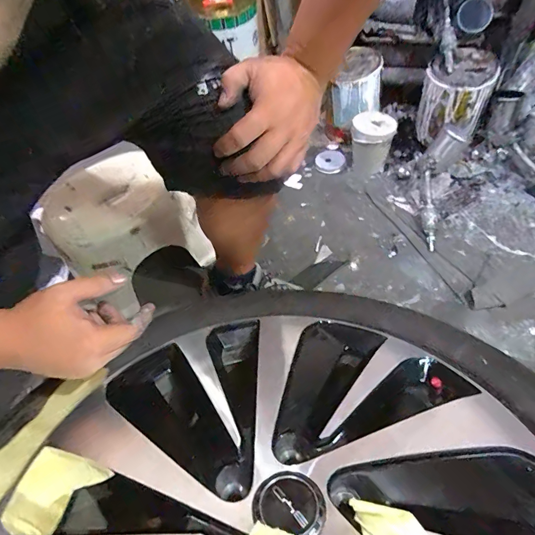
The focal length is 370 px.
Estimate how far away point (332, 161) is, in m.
1.097
